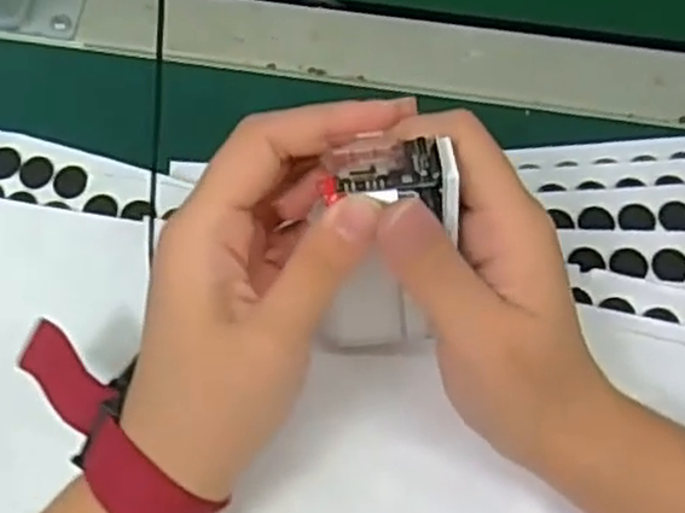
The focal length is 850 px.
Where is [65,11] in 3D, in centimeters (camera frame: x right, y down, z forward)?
(-13.4, -11.9, 39.3)

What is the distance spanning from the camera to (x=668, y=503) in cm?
27.9

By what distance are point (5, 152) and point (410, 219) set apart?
0.209m

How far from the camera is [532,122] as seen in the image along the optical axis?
0.393 meters

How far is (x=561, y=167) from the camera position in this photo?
378mm

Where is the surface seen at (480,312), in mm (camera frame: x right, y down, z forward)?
(38, 15, 247)

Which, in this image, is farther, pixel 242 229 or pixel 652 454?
pixel 652 454

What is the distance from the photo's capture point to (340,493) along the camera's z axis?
30.6 cm

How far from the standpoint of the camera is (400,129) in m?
0.249

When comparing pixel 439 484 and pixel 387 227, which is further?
pixel 439 484

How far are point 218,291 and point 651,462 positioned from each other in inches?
5.71

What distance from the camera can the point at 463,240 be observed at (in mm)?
257

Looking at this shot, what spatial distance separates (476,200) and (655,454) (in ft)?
0.326

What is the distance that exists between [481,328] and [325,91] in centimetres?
18.3

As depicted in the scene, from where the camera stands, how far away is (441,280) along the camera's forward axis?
0.803ft

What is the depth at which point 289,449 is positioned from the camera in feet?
1.015

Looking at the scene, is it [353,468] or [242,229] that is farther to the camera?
[353,468]

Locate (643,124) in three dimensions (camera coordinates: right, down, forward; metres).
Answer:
(0.135, -0.061, 0.395)

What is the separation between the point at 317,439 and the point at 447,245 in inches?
3.99

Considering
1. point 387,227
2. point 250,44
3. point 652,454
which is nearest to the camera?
point 387,227

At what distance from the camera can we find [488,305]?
0.813 feet

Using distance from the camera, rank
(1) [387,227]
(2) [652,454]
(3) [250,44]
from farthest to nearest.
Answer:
1. (3) [250,44]
2. (2) [652,454]
3. (1) [387,227]

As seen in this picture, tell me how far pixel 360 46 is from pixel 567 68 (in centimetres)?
9.4
